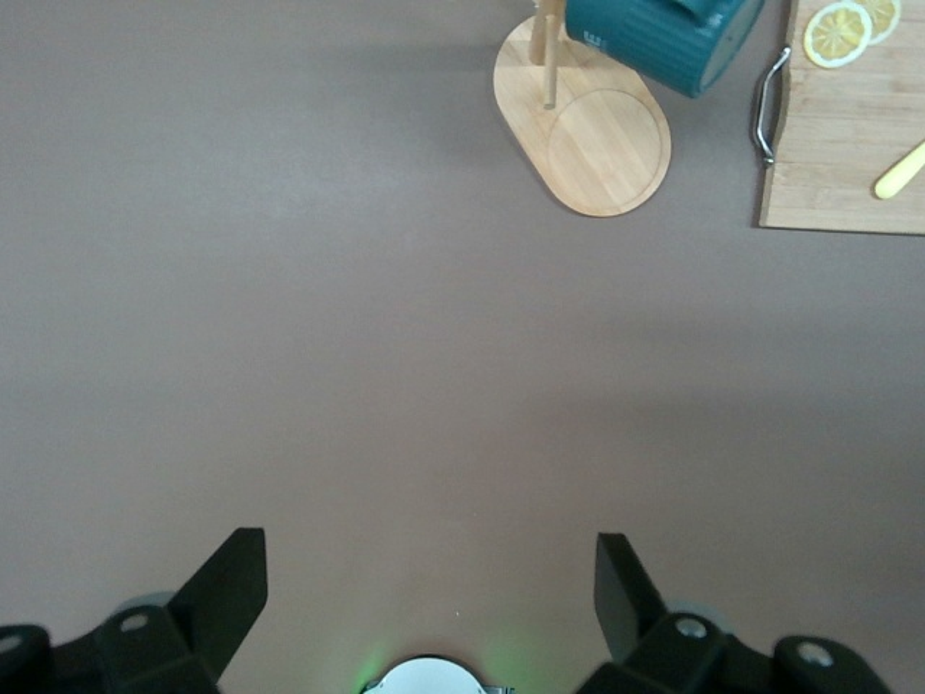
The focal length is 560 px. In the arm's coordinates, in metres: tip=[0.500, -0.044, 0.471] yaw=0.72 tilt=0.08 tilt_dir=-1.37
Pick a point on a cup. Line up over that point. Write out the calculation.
Cup: pixel (656, 36)
Where the gripper would land: (474, 342)
Gap right in the image: about 0.121 m
Gap up in the image: about 0.218 m
Image right, in the arm's axes = (cos(yaw), sin(yaw)) = (cos(0.72), sin(0.72)) = (0.752, 0.659)
Image up, in the arm's axes = (-sin(yaw), cos(yaw)) = (-0.659, 0.752)
Move = gap right * image right + gap up * image up = 0.121 * (0.752, 0.659) + 0.218 * (-0.659, 0.752) = (-0.053, 0.244) m
New position = tip + move = (0.500, -0.044) + (-0.053, 0.244) = (0.447, 0.200) m
Length of the move = sqrt((-0.053)^2 + 0.244^2) = 0.250 m
Lined up already (within 0.02 m)? 0.250 >= 0.02, so no
